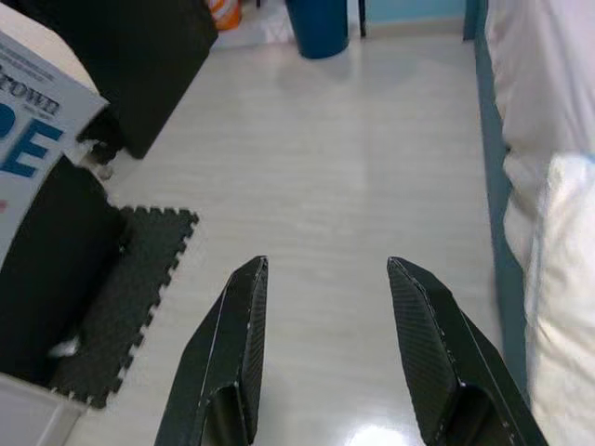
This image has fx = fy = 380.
Depth to the spot at (490, 63), please. Answer: around 96.7 cm
From the viewpoint of this shot, is the spot at (543, 416) under 15 cm away? Write 1 for yes and 0 for no. Answer: 0
The spot at (182, 389) — depth? Answer: around 6.6 cm
I'd like the distance from the camera to the spot at (510, 170). Answer: around 67.8 cm
Is the camera more than 18 cm away from the spot at (254, 413)? Write 1 for yes and 0 for no. Answer: 0
